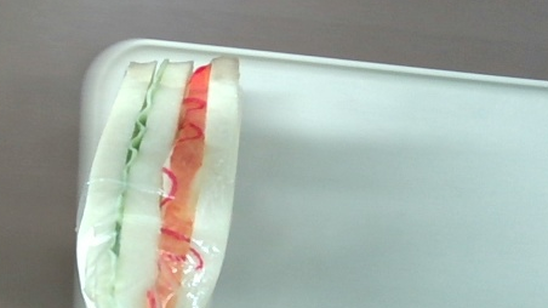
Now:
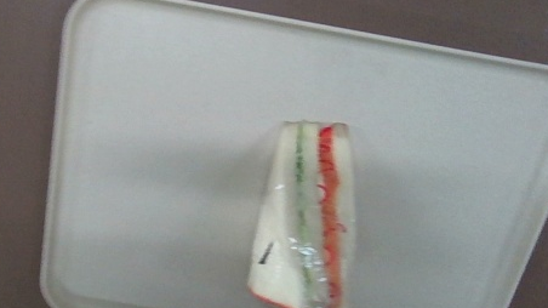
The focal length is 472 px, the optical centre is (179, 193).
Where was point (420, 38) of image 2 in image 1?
[532, 71]
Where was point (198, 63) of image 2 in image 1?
[252, 120]
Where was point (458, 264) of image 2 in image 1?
out of view
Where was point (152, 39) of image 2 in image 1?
hidden
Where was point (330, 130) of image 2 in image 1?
moved
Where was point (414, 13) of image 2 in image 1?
[524, 41]
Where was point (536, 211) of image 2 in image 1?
out of view
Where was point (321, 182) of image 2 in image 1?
moved
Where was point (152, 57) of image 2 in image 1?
hidden
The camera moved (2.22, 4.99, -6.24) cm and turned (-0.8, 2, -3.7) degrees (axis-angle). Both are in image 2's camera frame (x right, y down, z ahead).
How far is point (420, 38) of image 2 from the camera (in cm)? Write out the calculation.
In image 1: (532, 71)
Lens distortion: small
With the camera's turn undone = (532, 71) rotated by (0.8, -2, 3.7) degrees = (515, 89)
Shift in x = 515 - 420 = 95 px
Pixels from centre = 515 - 179 = 336 px
Depth = (focal length · move right - pixels from centre · move ahead) / shift = (472 · 2.22 - 336 · (-6.24)) / 95 = (1047.84 - (-2096.64)) / 95 = 3144.48 / 95 = 33.1 cm
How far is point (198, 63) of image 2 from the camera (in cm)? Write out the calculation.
In image 1: (252, 120)
Lens distortion: small
With the camera's turn undone = (252, 120) rotated by (0.8, -2, 3.7) degrees = (240, 118)
Shift in y = 118 - 63 = 55 px
Pixels from centre = 118 - 193 = -75 px
Depth = (focal length · move down - pixels from centre · move ahead) / shift = (472 · 4.99 - (-75) · (-6.24)) / 55 = (2355.28 - 468) / 55 = 1887.28 / 55 = 34.3 cm
